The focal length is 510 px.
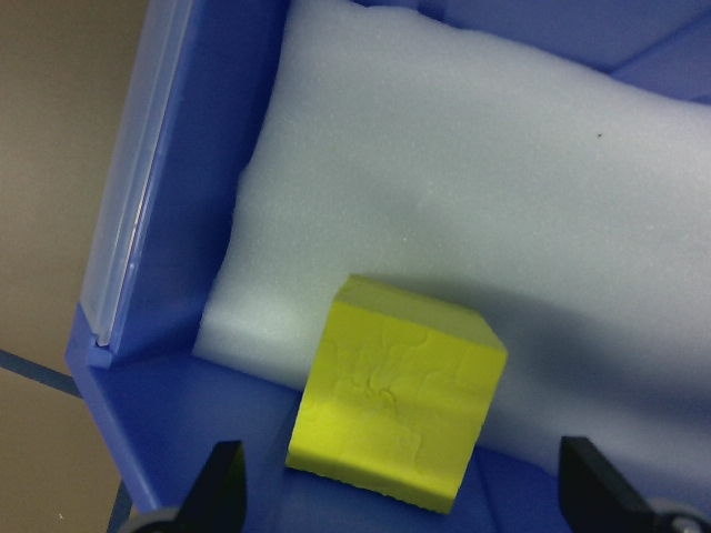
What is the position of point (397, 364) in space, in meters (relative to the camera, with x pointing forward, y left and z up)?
(0.172, -0.013, -0.033)

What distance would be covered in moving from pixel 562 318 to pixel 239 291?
0.144 m

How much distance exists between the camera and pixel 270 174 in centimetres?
22.8

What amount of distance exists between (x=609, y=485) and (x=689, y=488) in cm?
15.2

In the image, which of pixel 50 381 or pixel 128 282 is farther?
pixel 50 381

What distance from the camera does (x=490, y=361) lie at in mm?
169

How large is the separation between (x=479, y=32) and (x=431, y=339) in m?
0.131

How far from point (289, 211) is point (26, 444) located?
0.204 meters

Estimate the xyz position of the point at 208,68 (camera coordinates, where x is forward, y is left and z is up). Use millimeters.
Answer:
(192, 57, 75)

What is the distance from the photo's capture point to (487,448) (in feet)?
0.770

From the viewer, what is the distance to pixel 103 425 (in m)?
0.180

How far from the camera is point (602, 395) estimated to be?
227 mm

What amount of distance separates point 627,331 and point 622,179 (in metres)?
0.065

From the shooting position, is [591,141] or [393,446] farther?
[591,141]

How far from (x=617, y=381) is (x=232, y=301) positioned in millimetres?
175

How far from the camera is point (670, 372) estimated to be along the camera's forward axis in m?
0.223

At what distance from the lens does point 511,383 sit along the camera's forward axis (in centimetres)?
23.0

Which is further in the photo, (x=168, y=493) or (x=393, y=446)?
(x=393, y=446)

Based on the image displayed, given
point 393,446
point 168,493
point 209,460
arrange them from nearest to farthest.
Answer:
point 209,460 < point 168,493 < point 393,446

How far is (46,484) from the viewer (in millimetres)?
285

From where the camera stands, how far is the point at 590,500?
0.399 ft

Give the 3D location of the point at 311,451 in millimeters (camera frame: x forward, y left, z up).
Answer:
(177, 17, -64)

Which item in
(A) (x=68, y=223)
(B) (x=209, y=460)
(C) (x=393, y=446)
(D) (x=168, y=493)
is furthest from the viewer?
(A) (x=68, y=223)
